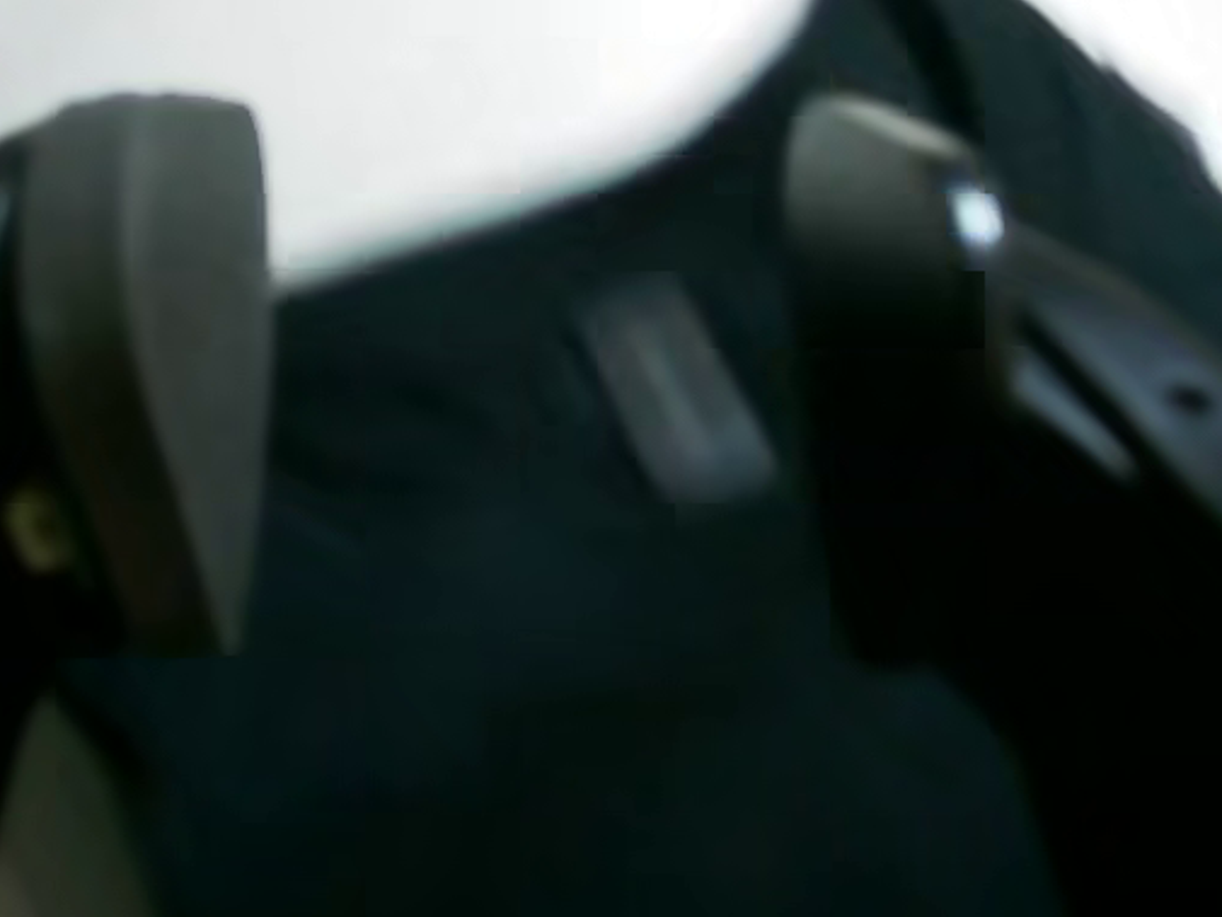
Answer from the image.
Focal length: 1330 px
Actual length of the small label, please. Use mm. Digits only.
46
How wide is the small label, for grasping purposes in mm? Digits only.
22
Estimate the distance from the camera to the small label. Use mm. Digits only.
243
